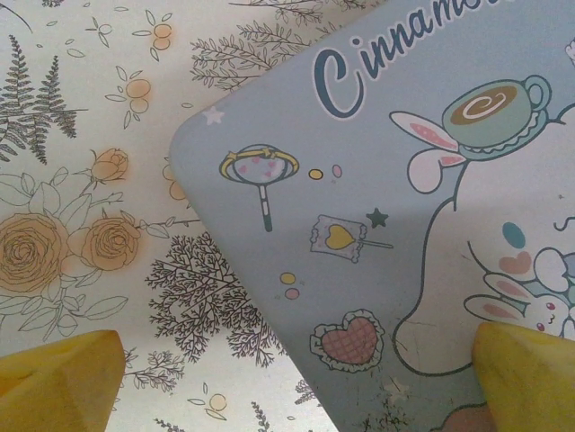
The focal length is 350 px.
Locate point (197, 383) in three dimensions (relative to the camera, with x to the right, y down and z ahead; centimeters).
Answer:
(-4.3, 7.6, 15.9)

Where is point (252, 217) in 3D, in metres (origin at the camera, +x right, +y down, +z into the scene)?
(-0.011, 0.000, 0.099)

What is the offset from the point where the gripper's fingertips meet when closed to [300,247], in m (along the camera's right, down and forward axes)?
(0.001, -0.026, 0.005)

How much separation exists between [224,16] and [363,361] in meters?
0.192

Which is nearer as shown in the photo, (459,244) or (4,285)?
(459,244)

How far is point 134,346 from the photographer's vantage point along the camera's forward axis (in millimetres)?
161

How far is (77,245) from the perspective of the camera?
0.170 m

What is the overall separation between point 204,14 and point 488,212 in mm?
182

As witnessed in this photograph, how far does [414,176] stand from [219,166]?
5.7 centimetres

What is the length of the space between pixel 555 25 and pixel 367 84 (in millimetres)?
65

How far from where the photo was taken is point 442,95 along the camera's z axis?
106mm

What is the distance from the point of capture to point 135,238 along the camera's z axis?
0.171m

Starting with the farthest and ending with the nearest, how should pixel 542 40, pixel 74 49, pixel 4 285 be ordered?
pixel 74 49 → pixel 4 285 → pixel 542 40

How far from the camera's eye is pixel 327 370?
0.310 feet

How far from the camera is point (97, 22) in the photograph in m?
0.194

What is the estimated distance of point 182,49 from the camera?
192mm

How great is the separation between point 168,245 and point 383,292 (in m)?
0.113

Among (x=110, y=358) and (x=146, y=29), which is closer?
(x=110, y=358)

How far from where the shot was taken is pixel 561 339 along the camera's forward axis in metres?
0.078

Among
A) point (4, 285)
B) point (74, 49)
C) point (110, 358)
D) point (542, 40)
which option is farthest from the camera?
point (74, 49)

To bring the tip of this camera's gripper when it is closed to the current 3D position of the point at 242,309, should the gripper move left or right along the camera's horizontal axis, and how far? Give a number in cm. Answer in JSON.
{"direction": "left", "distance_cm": 2.5}

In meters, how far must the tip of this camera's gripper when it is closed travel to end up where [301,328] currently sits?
0.004

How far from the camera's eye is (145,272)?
0.168 m

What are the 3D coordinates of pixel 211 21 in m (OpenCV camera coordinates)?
(-0.045, -0.110, 0.196)

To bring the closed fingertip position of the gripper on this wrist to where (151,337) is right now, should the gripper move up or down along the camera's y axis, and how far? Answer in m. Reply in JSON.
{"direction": "down", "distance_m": 0.022}

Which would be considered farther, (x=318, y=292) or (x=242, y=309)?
(x=242, y=309)
